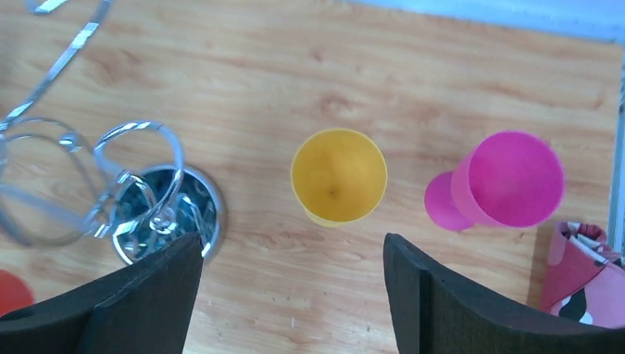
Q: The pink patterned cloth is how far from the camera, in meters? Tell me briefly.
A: The distance between the lens and the pink patterned cloth is 0.398 m.
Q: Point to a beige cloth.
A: This photo doesn't show any beige cloth.
